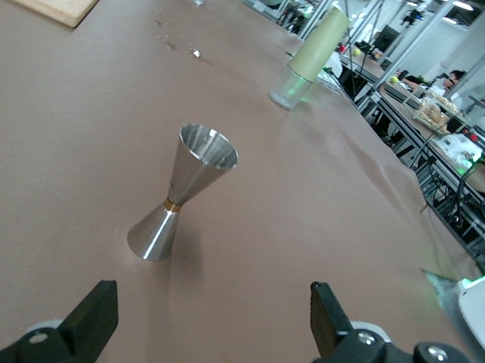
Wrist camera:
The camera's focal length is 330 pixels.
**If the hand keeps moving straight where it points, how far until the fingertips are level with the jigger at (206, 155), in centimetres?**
Estimated 9.3 centimetres.

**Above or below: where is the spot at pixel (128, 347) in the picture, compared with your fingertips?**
The spot at pixel (128, 347) appears below the fingertips in the picture.

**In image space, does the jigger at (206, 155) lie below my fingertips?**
No.

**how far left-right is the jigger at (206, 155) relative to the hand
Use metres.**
For the jigger at (206, 155): 0.013 metres left.

